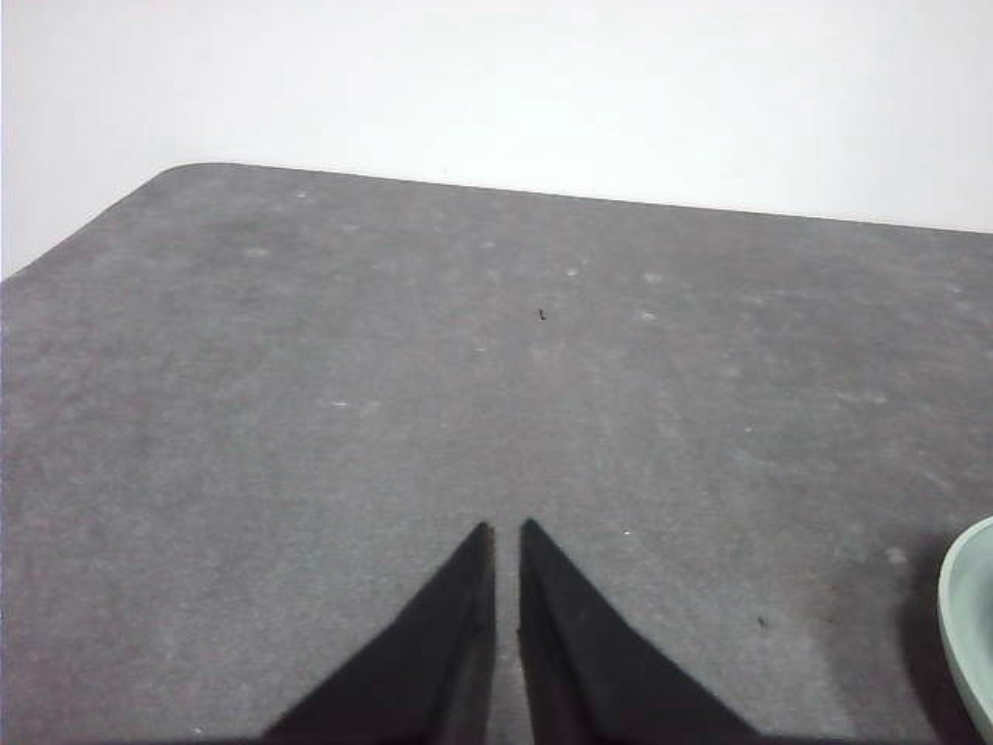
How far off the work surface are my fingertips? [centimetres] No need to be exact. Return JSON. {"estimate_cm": 13}
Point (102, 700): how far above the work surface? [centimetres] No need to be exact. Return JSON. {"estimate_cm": 0}
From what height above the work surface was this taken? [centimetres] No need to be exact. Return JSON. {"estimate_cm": 21}
